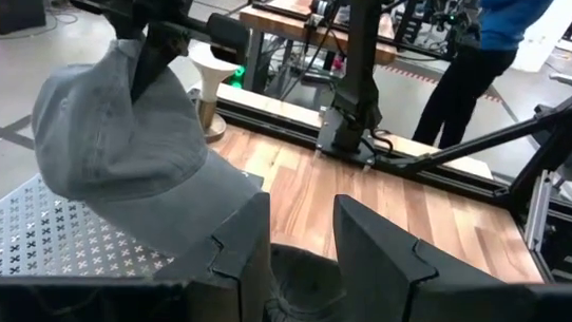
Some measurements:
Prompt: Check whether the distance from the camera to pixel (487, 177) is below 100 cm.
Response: yes

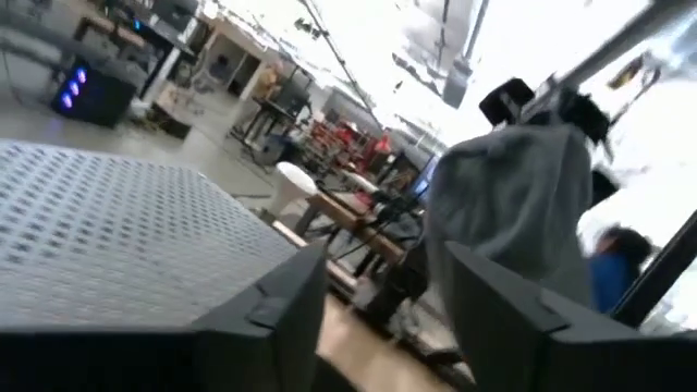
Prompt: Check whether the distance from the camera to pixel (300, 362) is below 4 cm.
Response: no

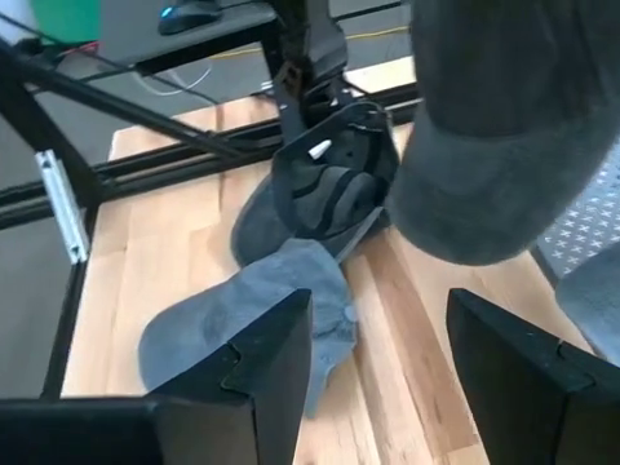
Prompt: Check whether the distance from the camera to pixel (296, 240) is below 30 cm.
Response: no

